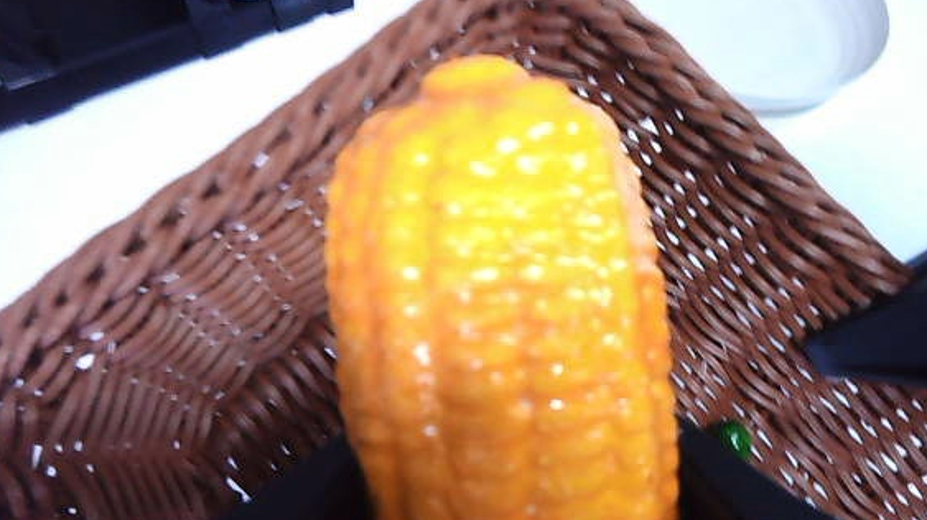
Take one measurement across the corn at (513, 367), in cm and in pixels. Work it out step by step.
Physical size ≈ 4.6 cm
Opposite edges: (338, 380), (669, 356)
Size in pixels = √((669 - 338)² + (380 - 356)²) = 332 px
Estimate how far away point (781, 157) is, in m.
0.257
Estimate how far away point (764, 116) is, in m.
0.464
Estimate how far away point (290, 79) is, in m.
0.430
